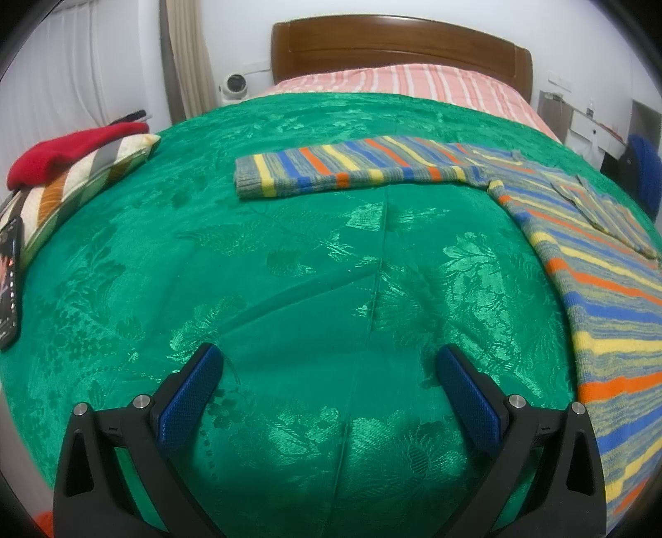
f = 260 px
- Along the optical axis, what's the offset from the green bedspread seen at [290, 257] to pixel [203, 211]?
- 4 cm
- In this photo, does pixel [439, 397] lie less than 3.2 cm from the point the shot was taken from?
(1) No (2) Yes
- (1) No
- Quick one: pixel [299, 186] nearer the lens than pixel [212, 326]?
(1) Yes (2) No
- (2) No
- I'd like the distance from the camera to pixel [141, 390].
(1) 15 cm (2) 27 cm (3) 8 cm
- (3) 8 cm
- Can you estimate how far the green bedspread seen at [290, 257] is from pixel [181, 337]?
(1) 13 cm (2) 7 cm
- (2) 7 cm
